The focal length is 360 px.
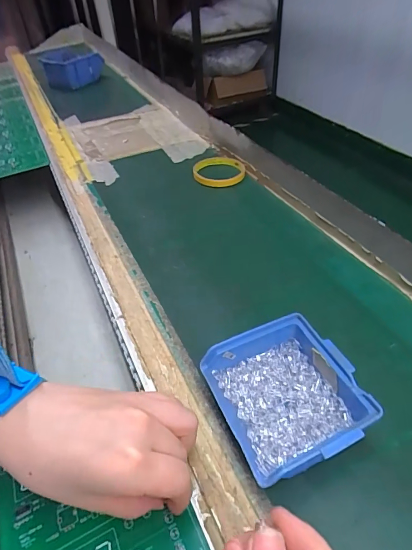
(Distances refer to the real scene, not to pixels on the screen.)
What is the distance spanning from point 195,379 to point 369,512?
0.155 m

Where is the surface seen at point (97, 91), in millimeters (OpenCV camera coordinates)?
(-318, -538, 1027)

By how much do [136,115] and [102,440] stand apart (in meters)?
0.796

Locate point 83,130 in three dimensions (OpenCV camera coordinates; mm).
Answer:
(-272, -321, 781)

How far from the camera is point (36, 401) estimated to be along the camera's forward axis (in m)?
0.221

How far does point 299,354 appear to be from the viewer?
0.306 metres

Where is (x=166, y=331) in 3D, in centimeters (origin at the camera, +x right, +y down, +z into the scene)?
(-3.9, 5.6, 35.2)

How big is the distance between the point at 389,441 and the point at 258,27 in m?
2.812

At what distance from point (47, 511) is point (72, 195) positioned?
446mm

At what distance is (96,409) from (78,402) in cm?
1.5

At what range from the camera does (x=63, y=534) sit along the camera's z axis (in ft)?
0.817

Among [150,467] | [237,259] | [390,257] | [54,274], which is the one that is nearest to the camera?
[150,467]

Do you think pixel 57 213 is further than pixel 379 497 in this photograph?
Yes

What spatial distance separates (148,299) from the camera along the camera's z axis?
385mm

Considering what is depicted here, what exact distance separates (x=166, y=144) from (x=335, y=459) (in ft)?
2.007

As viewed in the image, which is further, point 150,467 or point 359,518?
point 359,518

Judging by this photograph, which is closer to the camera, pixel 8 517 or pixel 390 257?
pixel 8 517

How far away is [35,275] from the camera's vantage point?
0.610m

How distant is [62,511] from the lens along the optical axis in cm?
25.8

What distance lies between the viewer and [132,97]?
0.932 meters

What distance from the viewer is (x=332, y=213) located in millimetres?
430

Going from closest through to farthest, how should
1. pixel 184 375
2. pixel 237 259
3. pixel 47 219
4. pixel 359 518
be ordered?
pixel 359 518, pixel 184 375, pixel 237 259, pixel 47 219

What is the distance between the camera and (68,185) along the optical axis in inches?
23.46
